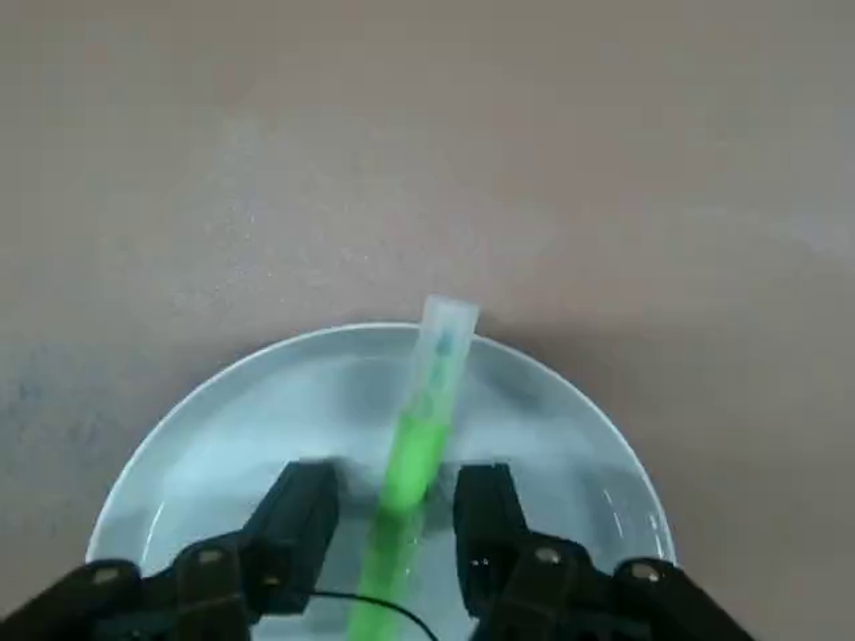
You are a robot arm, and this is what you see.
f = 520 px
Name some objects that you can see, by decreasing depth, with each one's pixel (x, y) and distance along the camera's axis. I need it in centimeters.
white plate: [206, 466], 16.8 cm
green highlighter marker: [441, 350], 16.0 cm

